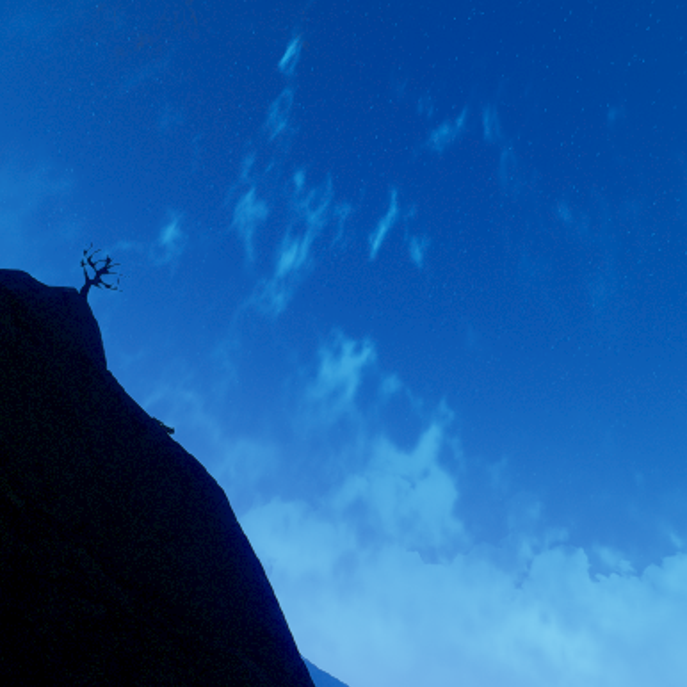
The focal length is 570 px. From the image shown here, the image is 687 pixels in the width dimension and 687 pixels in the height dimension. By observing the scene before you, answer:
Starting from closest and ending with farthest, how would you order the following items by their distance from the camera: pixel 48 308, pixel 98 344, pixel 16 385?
1. pixel 16 385
2. pixel 48 308
3. pixel 98 344

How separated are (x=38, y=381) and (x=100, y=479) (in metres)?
3.59

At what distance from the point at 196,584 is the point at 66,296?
16669mm

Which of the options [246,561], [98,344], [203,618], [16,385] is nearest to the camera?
[16,385]

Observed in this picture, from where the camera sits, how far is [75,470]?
14568 mm

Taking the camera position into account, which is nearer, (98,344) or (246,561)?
(246,561)

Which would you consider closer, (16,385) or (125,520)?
(16,385)

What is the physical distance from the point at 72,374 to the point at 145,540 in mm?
5299

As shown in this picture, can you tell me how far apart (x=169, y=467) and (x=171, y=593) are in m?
4.95

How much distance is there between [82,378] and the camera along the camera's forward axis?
1643 cm

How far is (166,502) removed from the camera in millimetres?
17705

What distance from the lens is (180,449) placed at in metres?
20.4

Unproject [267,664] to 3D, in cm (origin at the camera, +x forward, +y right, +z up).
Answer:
(1513, -210, -896)

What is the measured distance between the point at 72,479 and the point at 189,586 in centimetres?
465

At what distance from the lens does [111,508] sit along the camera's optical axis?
52.1ft

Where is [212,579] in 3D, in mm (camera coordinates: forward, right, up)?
(16743, -4010, -7262)

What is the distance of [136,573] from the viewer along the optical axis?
48.6 feet

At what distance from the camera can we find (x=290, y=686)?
1510 centimetres

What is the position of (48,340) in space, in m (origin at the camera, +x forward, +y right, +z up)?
(15.58, -8.34, 0.06)

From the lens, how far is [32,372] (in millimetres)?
13968

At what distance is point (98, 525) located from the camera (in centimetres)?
1505

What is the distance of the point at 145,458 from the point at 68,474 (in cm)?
430

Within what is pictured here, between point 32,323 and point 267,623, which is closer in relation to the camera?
point 32,323
